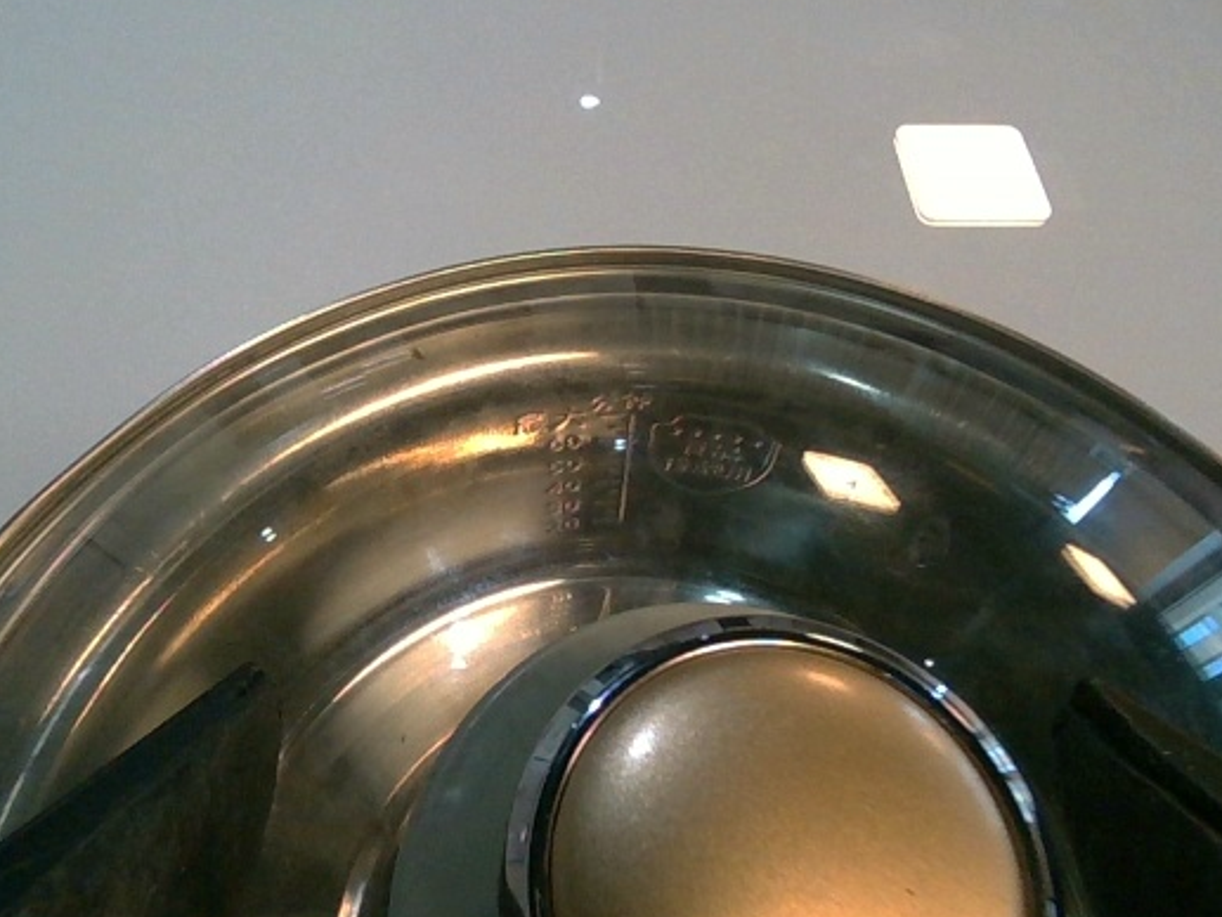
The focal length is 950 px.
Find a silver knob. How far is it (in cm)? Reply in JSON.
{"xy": [793, 859], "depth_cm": 7.5}
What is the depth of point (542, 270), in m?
0.171
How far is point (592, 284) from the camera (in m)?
0.173
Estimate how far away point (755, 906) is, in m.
0.073
